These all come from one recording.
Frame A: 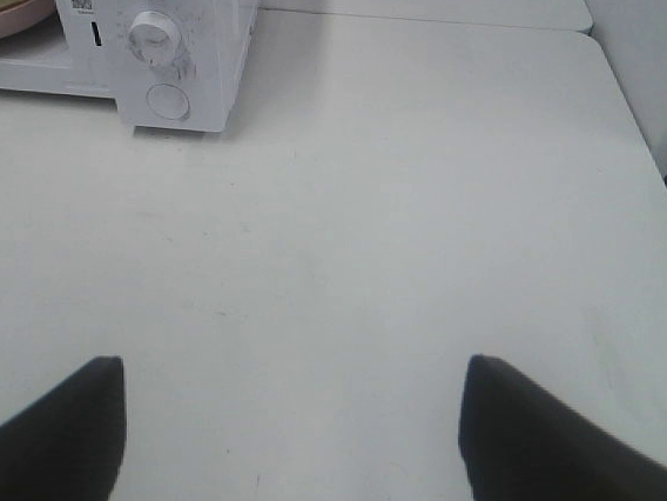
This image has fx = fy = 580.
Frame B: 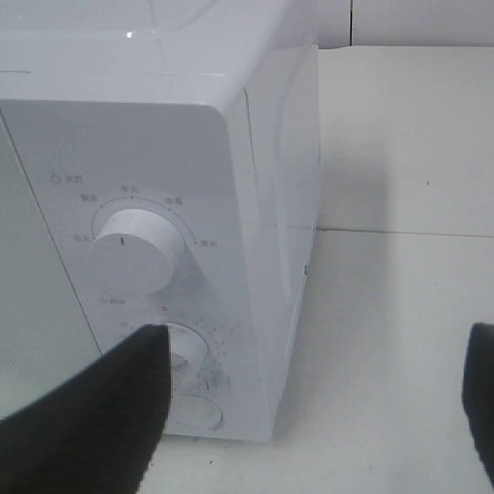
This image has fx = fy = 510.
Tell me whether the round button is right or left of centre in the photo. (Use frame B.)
Left

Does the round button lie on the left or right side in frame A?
Left

